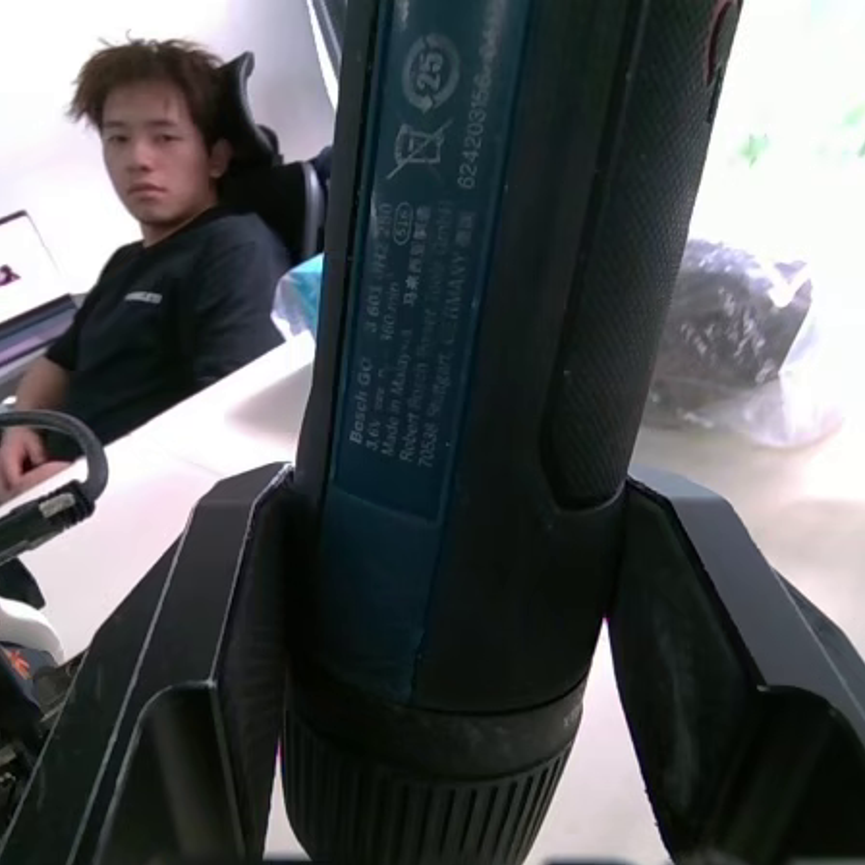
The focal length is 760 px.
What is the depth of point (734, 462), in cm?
38.8
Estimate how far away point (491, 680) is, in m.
0.078
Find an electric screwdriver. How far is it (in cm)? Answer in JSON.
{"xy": [522, 139], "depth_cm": 6.0}
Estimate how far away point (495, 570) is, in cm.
7.4
